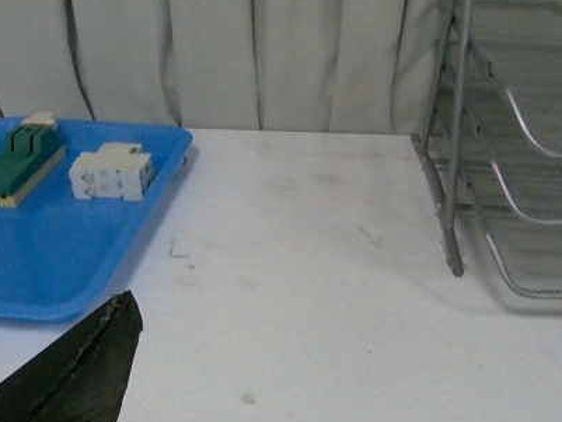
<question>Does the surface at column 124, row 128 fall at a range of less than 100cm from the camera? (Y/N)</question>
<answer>Y</answer>
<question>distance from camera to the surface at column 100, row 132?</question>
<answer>67.5cm</answer>
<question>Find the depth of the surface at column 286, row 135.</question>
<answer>72.7cm</answer>
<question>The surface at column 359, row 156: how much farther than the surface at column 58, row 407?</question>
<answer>60.6cm</answer>
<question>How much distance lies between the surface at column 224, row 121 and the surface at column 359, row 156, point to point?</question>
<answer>18.0cm</answer>
